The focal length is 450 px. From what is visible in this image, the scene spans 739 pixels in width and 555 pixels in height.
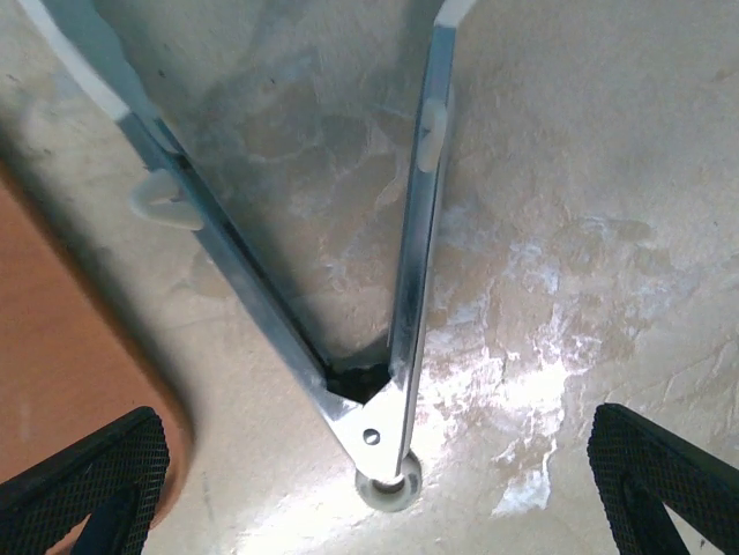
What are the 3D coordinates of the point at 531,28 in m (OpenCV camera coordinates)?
(0.051, -0.077, 0.140)

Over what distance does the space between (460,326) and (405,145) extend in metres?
0.064

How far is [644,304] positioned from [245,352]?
13.9cm

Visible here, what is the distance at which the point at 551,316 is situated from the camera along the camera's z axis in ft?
0.504

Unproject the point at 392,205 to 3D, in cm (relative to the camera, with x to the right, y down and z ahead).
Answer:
(0.7, -2.3, 15.1)

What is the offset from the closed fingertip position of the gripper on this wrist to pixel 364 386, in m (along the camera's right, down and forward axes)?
(-0.003, 0.005, 0.057)

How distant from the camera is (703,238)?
0.147 meters

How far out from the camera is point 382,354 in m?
0.159

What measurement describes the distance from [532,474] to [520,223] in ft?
0.297

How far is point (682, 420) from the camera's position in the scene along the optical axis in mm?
156

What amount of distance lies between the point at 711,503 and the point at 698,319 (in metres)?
0.110

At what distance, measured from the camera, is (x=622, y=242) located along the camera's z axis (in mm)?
148

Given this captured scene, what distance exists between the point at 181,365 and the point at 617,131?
6.65 inches

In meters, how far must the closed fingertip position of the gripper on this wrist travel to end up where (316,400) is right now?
0.052

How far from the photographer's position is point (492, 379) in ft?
0.519

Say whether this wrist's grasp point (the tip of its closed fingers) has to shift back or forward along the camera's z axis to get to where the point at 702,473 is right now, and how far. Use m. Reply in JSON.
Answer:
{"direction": "back", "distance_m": 0.032}

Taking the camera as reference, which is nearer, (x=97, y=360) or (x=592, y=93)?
(x=592, y=93)

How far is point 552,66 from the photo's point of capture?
0.464 ft

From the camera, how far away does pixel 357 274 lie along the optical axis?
15.6 centimetres

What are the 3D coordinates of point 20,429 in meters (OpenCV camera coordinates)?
(-0.131, 0.058, 0.168)

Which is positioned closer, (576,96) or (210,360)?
(576,96)

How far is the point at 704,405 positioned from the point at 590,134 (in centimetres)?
10.1

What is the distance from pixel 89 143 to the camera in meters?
0.154

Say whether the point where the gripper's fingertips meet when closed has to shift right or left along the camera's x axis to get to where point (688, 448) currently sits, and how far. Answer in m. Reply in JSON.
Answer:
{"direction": "right", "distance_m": 0.050}
